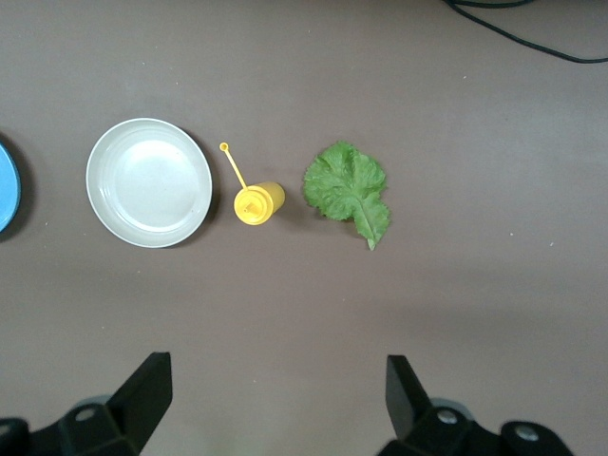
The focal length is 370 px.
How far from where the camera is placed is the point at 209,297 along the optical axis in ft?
2.01

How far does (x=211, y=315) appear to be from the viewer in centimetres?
61.9

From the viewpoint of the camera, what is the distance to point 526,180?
0.56 meters

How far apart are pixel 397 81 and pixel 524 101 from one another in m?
0.19

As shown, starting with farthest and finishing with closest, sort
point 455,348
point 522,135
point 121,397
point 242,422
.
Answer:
point 242,422 > point 455,348 > point 522,135 > point 121,397

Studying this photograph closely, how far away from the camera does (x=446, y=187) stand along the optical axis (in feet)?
1.85

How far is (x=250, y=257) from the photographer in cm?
59.9

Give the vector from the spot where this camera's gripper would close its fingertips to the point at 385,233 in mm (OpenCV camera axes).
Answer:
(135, -54, 418)

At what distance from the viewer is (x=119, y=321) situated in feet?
2.07

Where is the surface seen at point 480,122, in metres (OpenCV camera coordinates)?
(0.259, -0.161, 0.546)

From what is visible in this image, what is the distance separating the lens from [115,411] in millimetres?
113

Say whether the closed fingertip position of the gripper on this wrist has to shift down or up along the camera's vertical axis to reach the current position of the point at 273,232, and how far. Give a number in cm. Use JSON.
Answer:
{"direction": "up", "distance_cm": 5.6}

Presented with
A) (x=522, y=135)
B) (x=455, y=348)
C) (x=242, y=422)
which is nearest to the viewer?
(x=522, y=135)

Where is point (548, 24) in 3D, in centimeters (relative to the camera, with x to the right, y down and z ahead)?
(34.5, -29.3, 51.9)

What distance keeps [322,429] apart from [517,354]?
354mm

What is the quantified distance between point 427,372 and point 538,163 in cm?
37.6

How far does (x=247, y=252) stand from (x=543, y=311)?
0.49 m

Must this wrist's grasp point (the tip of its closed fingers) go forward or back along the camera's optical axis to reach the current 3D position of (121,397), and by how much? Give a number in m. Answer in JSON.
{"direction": "back", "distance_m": 0.048}

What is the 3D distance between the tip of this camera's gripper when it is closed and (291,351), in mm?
482

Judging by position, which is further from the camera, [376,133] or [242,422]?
[242,422]

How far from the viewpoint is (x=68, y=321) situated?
63.5 cm

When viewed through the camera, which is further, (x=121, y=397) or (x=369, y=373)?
(x=369, y=373)

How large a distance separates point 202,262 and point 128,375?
0.25 metres

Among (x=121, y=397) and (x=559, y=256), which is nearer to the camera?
(x=121, y=397)

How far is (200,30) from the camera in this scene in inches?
21.45

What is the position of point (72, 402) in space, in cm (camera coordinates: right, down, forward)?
(-42.4, 31.3, 66.0)

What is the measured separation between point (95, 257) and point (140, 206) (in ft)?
0.41
